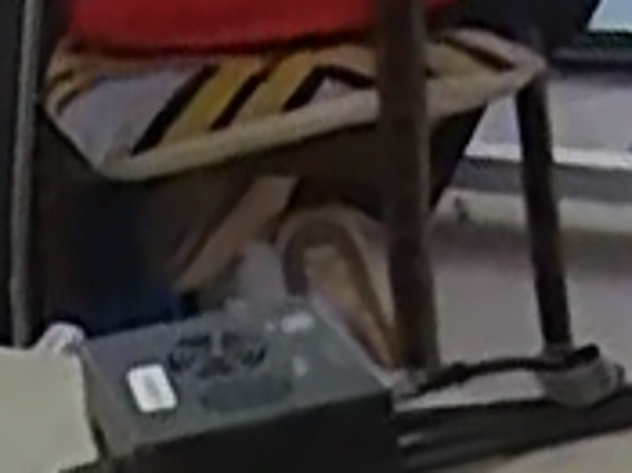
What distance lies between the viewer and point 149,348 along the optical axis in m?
0.59

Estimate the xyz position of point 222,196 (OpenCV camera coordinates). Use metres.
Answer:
(-0.079, -0.034, 1.768)

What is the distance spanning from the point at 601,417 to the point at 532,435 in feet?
0.07

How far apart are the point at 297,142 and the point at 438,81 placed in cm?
12.0

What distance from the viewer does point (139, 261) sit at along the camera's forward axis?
6.183 feet

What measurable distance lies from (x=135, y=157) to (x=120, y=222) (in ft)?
0.72

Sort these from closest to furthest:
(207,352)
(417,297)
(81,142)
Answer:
(207,352) → (81,142) → (417,297)

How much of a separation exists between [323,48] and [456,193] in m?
0.79

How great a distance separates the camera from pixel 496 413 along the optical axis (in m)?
0.64

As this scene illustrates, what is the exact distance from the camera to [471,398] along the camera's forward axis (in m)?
0.64

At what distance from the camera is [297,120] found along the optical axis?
5.319 ft

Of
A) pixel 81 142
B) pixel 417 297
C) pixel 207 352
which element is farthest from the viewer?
pixel 417 297

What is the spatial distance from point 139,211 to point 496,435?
117.8 centimetres

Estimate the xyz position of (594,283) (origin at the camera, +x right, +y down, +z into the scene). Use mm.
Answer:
(296, 51, 2278)

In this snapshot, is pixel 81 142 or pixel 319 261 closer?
pixel 81 142

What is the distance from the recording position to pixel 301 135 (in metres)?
1.64

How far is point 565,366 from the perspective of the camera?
0.63 metres

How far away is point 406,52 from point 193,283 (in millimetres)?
427

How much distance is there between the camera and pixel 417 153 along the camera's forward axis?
1665 mm

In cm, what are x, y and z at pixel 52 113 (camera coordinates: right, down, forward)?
(-20.9, -9.8, 165.5)

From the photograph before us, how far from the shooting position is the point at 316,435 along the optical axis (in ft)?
1.90

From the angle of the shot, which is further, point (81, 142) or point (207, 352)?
point (81, 142)
